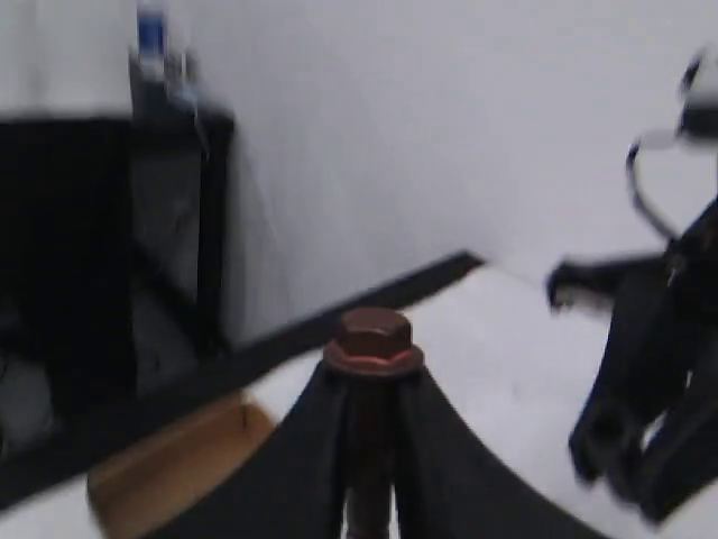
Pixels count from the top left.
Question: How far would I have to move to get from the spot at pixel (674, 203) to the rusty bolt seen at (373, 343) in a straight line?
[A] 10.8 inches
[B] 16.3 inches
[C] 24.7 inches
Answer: C

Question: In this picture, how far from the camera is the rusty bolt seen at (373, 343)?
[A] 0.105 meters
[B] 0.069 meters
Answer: A

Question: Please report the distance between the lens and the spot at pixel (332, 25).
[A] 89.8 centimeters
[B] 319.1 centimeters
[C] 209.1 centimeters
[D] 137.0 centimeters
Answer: A

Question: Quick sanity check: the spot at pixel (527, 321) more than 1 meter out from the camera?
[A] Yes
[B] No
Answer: B

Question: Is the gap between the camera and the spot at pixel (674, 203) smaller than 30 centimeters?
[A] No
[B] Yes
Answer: A

